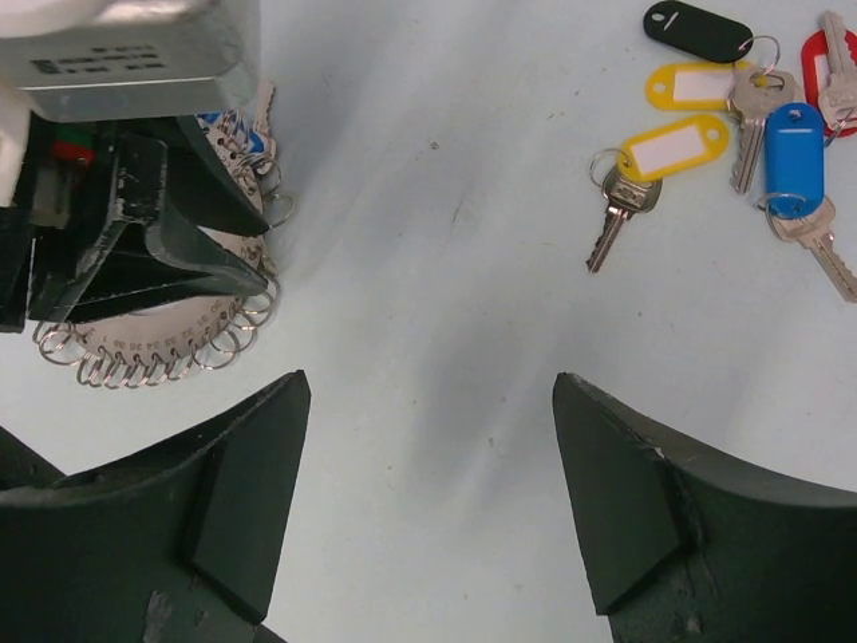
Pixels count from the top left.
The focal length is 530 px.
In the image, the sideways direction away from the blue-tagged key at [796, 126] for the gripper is left.
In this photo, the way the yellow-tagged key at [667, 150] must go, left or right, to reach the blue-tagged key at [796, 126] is right.
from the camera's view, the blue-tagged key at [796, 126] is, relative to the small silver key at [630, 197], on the right.
